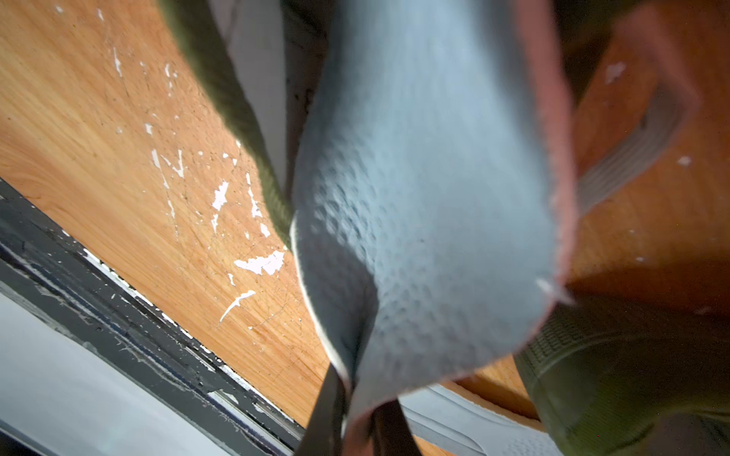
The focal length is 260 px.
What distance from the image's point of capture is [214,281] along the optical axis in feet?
0.627

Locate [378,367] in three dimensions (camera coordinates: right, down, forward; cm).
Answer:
(0.6, 3.9, 7.3)

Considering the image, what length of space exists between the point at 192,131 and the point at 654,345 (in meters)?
0.241

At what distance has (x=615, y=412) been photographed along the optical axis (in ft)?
0.325

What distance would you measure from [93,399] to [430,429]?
40.3cm

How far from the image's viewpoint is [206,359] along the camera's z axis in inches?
9.41

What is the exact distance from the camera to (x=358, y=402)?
0.070 metres

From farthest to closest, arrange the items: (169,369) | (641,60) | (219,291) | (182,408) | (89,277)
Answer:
1. (182,408)
2. (169,369)
3. (89,277)
4. (219,291)
5. (641,60)

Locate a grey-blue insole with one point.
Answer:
(427, 197)

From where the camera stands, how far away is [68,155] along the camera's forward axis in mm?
167

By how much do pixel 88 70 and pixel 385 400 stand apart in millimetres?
210

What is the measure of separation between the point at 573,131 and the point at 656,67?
1.23 inches

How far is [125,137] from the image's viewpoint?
15.3 centimetres

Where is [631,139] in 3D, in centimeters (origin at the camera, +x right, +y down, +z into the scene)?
(11.8, -3.3, 11.0)

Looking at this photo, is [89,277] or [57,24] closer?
[57,24]

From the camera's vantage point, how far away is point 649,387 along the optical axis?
0.097 meters

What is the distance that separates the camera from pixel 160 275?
0.652 ft

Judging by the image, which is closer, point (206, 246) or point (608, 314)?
point (608, 314)
